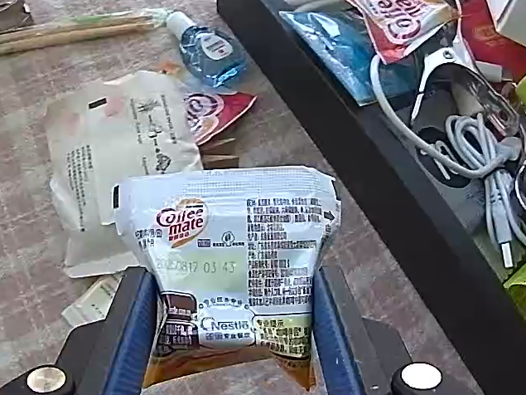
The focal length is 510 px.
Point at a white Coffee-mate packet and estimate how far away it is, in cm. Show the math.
Position in the image: (235, 241)
Opposite edges: (222, 367), (228, 169)
Apparent span = √((228 - 222)² + (367 - 169)²) = 198 px
Real span ≈ 4.7 cm
Distance = focal length × real span / apparent span = 510 × 4.7 / 198 = 12.1 cm
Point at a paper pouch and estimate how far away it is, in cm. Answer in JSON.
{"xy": [111, 149], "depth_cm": 22.8}
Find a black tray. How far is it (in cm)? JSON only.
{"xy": [351, 116], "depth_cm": 21.6}
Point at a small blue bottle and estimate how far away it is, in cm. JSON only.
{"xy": [206, 50], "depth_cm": 26.9}
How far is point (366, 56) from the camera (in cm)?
23.9
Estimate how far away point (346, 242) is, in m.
0.238
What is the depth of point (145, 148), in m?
0.226
